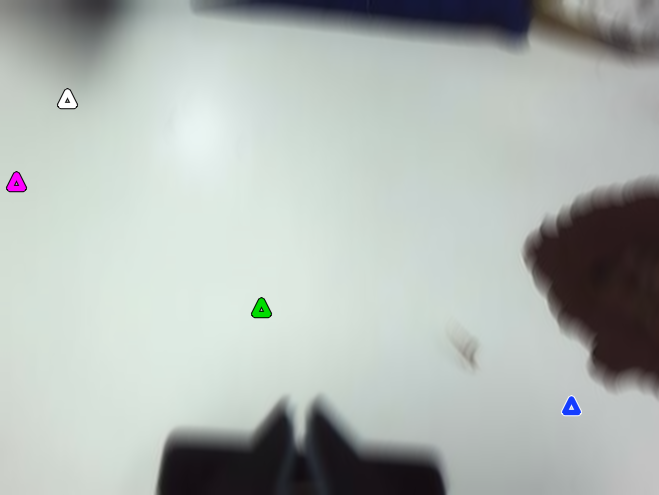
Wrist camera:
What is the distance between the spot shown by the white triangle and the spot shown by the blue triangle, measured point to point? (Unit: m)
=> 0.181
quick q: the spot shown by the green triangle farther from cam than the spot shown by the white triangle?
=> Nope
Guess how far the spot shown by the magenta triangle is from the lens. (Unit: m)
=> 0.203
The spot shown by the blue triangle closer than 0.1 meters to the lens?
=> Nope
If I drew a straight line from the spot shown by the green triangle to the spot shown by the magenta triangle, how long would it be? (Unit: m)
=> 0.083
